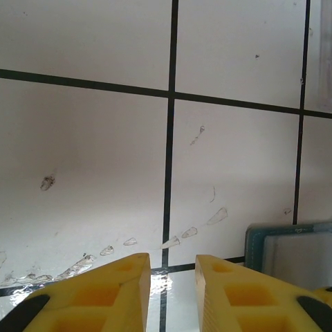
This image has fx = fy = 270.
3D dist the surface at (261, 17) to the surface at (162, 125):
10 centimeters
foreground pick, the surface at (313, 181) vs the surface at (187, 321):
the surface at (187, 321)
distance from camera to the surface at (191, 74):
16 centimeters
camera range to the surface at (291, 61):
18 centimeters
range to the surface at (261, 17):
17 centimeters
